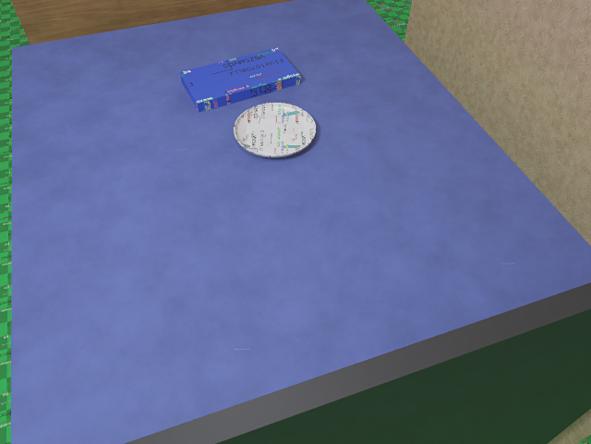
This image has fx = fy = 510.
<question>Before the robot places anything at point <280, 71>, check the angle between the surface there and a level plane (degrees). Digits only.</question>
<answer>0</answer>
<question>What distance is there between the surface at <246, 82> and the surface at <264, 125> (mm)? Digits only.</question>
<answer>103</answer>
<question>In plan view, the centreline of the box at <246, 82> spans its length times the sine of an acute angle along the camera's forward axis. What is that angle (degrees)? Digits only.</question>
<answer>26</answer>
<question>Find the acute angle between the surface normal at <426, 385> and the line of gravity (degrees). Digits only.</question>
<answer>90</answer>
